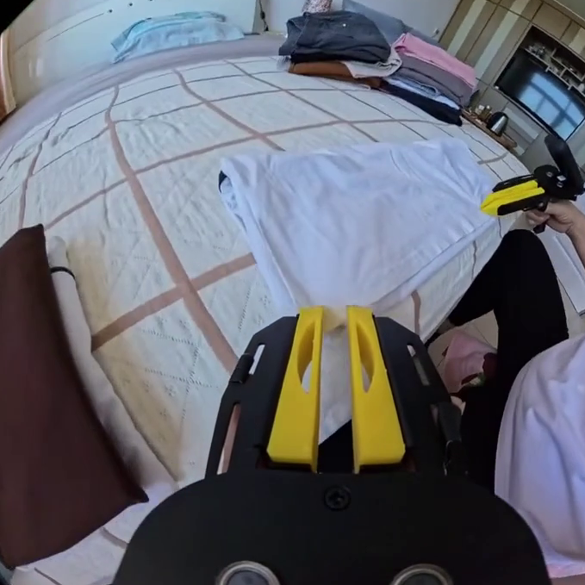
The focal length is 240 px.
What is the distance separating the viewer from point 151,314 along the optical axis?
16.3 centimetres

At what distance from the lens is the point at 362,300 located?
19.5cm

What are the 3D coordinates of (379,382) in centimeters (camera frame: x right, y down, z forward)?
(3.0, 3.1, 7.6)

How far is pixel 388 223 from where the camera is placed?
0.245 metres

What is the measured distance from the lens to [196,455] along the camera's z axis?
0.125 meters

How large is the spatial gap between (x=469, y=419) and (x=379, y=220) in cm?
32.0

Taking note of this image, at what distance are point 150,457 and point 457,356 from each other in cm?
61.5

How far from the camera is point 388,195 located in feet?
0.881

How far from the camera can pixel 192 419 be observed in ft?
0.445

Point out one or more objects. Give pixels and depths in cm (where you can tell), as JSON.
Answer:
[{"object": "quilted checked bedspread", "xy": [168, 149], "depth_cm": 26.6}, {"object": "brown folded garment", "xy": [6, 400]}, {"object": "television", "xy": [552, 77]}]

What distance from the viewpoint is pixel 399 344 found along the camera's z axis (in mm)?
91

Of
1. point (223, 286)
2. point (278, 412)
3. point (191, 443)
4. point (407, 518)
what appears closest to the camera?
point (407, 518)

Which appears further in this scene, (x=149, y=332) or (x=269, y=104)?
(x=269, y=104)

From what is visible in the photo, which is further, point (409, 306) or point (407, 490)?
point (409, 306)

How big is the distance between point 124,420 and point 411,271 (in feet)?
0.901

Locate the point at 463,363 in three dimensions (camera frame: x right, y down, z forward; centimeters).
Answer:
(39.2, 15.9, 44.8)

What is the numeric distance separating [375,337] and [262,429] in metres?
0.059

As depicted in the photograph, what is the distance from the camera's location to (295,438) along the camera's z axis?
0.206 ft
